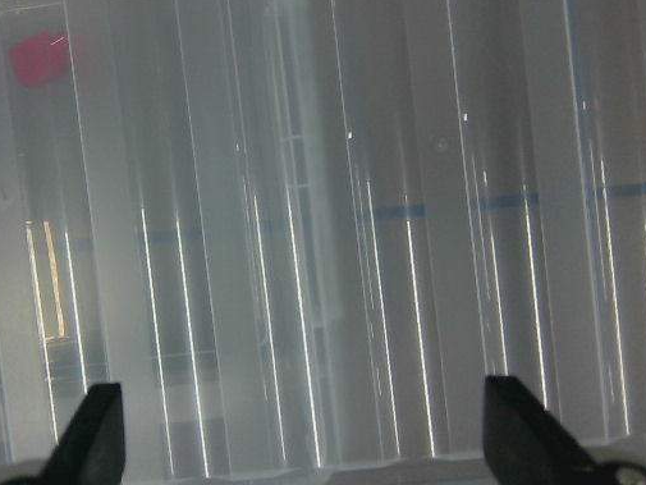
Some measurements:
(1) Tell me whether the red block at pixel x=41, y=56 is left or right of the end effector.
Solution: Easy: left.
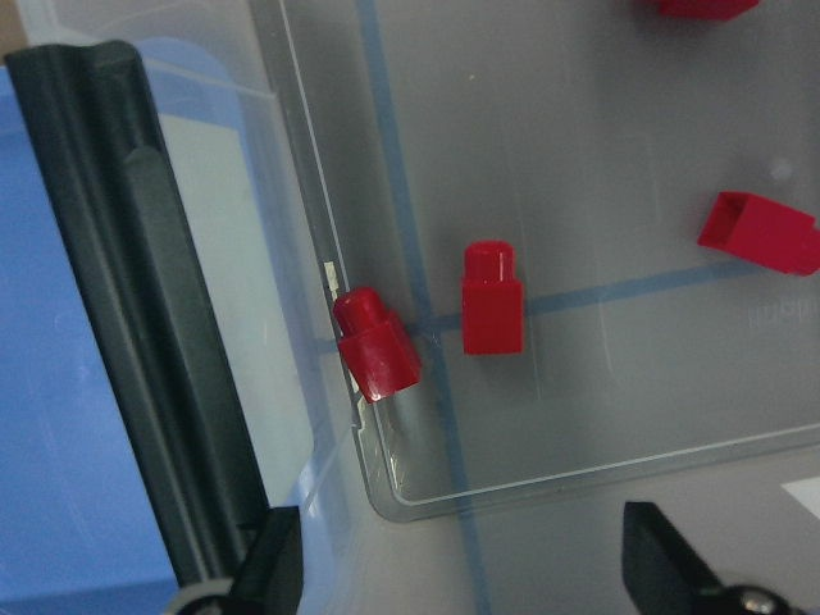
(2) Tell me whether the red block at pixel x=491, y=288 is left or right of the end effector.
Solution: Easy: right.
